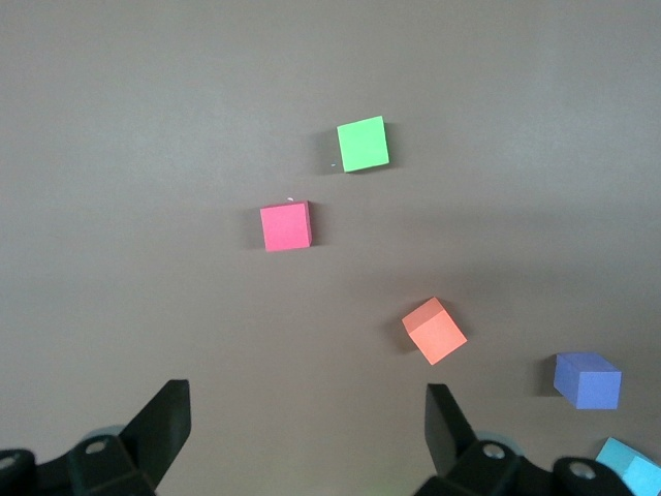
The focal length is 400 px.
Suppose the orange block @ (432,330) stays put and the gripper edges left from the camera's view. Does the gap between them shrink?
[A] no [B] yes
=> A
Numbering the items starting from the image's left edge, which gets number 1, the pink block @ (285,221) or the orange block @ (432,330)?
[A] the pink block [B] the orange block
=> A
